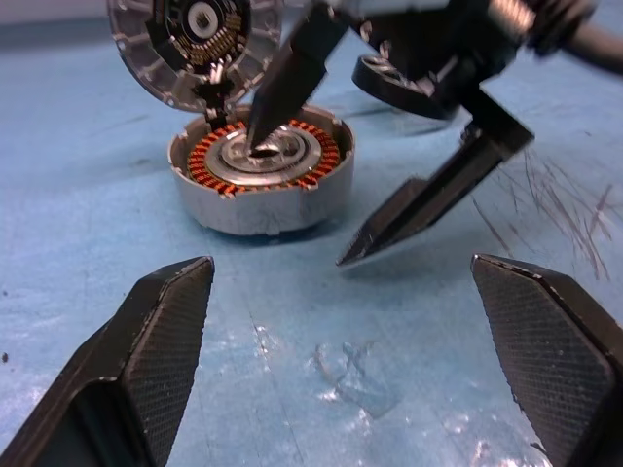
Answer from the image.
straight-line distance the spot at column 181, row 350 to the motor housing located at column 259, row 175	11.4 cm
the motor housing located at column 259, row 175 vs the spot at column 103, row 344 depth delta	11.8 cm
distance from camera to the spot at column 409, row 258	17.9 cm
Euclidean distance the spot at column 103, row 344 to the spot at column 222, row 105	18.0 cm
